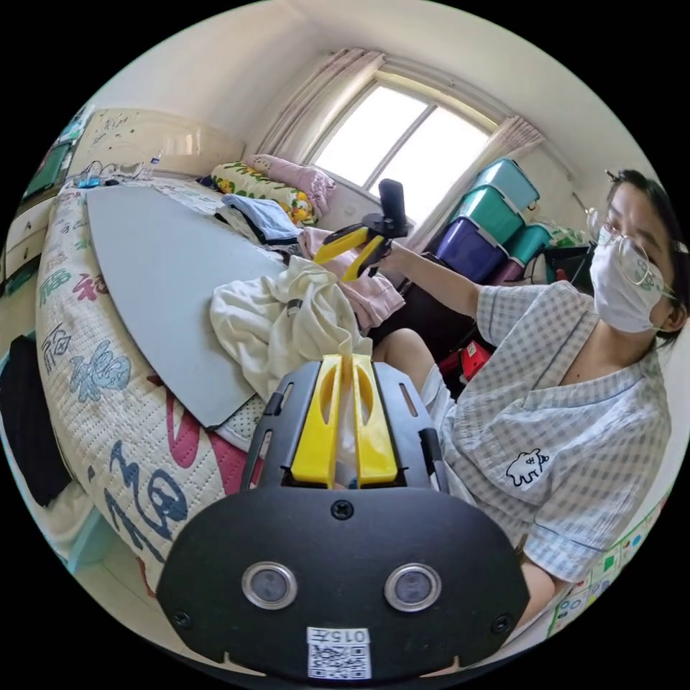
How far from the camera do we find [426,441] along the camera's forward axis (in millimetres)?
71

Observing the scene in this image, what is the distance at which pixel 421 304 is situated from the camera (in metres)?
1.193

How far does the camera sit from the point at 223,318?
226 millimetres

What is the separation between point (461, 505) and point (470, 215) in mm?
1415

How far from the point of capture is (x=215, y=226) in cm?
50.3

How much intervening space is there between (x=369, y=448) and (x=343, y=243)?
13.01 inches

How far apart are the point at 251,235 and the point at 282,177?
41.65 inches

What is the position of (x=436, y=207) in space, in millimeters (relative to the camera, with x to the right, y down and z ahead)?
(679, -1101, 1221)

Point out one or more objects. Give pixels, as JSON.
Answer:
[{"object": "pale checked short-sleeved shirt", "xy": [568, 425]}]

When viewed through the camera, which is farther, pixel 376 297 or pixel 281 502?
pixel 376 297

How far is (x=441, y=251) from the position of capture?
1.134 m

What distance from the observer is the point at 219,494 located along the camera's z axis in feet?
0.393

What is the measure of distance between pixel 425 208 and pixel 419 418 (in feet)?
6.656

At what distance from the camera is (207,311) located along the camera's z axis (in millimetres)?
244

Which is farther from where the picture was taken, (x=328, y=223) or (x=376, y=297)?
(x=328, y=223)

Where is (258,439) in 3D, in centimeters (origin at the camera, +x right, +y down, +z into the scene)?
(-3.5, 3.4, 7.1)

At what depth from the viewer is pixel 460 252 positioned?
3.381 feet

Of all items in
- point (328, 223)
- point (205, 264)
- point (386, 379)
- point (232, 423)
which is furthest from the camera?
point (328, 223)
